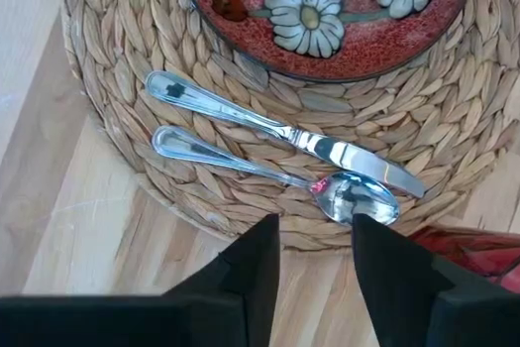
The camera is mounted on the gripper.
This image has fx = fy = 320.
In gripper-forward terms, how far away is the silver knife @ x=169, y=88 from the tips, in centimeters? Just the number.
13.6

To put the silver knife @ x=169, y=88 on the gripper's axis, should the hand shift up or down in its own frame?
up

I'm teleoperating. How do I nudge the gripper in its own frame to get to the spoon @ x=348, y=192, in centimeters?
right by 3.0; down by 2.8; forward by 10.2

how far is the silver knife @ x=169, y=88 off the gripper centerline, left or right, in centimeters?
left by 9.2

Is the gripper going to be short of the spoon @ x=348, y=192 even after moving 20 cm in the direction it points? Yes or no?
no

